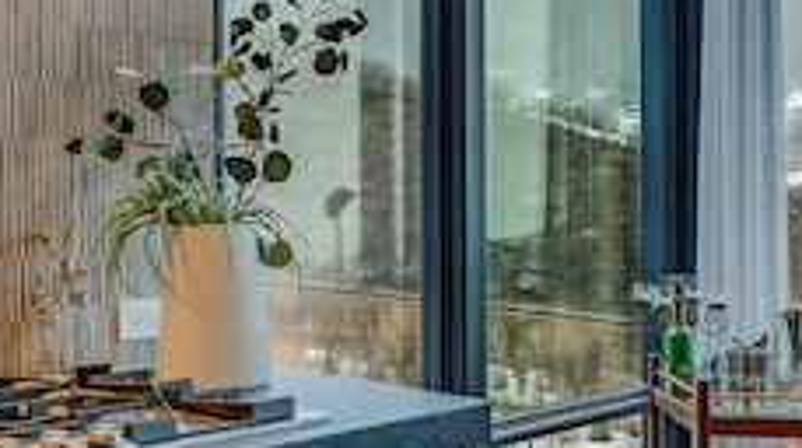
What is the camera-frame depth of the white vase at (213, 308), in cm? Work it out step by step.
Opposite edges: (211, 224), (211, 391)
Real span across the view: about 26.3 cm
Apparent span = 391 - 224 = 167 px
Focal length: about 1040 px
Depth = focal length * real span / apparent span = 1040 * 26.3 / 167 = 163.8 cm
